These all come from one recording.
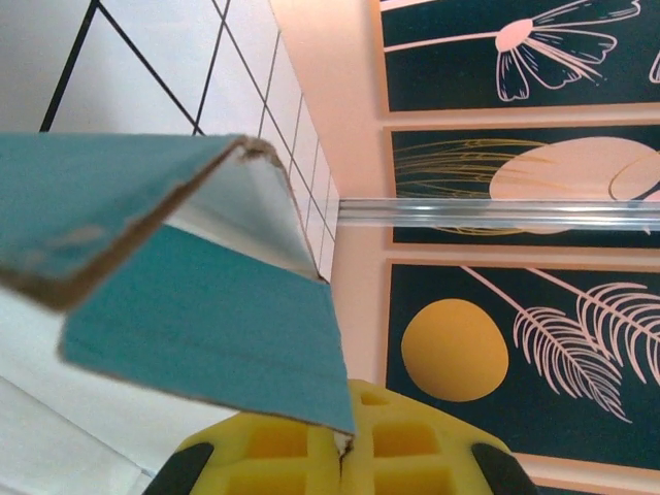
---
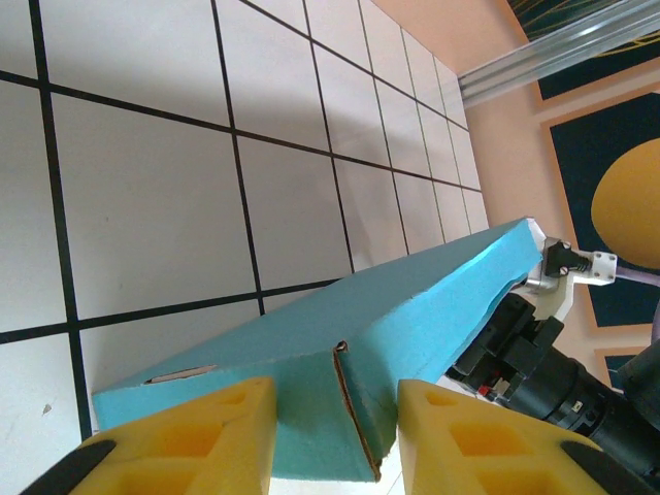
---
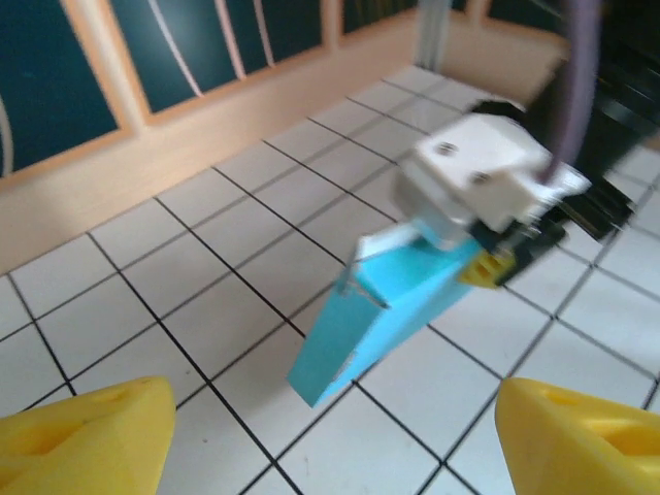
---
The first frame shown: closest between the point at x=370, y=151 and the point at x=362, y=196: point at x=370, y=151
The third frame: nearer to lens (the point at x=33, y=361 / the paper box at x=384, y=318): paper box at x=384, y=318
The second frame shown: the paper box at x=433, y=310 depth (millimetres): 125
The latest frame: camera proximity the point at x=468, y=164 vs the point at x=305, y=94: point at x=468, y=164
